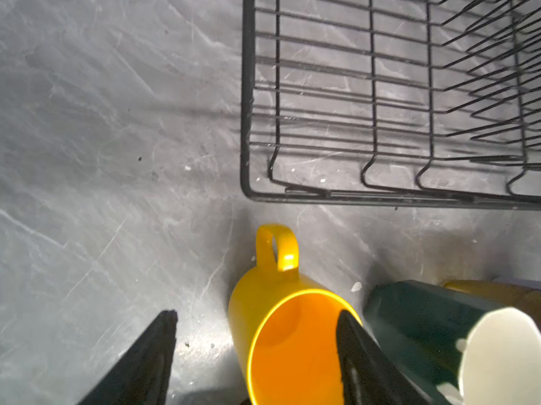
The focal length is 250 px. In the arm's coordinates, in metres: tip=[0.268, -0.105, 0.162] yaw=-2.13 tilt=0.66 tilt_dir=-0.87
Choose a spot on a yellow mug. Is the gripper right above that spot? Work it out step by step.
Yellow mug: pixel (265, 300)
Spot straight below the gripper: (216, 264)
Gap right in the image ≈ 0.026 m
Gap up in the image ≈ -0.011 m
Image right, in the arm's axes = (cos(yaw), sin(yaw)) = (cos(-2.13), sin(-2.13)) = (-0.531, -0.848)
Image up, in the arm's axes = (-sin(yaw), cos(yaw)) = (0.848, -0.531)
Move = gap right × image right + gap up × image up = 0.026 × (-0.531, -0.848) + (-0.011) × (0.848, -0.531) = (-0.023, -0.016) m
New position = tip + move = (0.268, -0.105) + (-0.023, -0.016) = (0.245, -0.121) m
Length of the move = √((-0.023)² + (-0.016)²) = 0.028 m
Lined up (within 0.02 m)? 0.028 ≥ 0.02, so no
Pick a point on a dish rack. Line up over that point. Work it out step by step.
Dish rack: pixel (436, 83)
Spot straight below the gripper: (216, 264)
Gap right in the image ≈ 0.272 m
Gap up in the image ≈ 0.201 m
Image right, in the arm's axes = (cos(yaw), sin(yaw)) = (cos(-2.13), sin(-2.13)) = (-0.531, -0.848)
Image up, in the arm's axes = (-sin(yaw), cos(yaw)) = (0.848, -0.531)
Move = gap right × image right + gap up × image up = 0.272 × (-0.531, -0.848) + 0.201 × (0.848, -0.531) = (0.026, -0.337) m
New position = tip + move = (0.268, -0.105) + (0.026, -0.337) = (0.294, -0.442) m
Length of the move = √(0.026² + (-0.337)²) = 0.338 m
Lined up to begin with (within 0.02 m)? 0.338 ≥ 0.02, so no
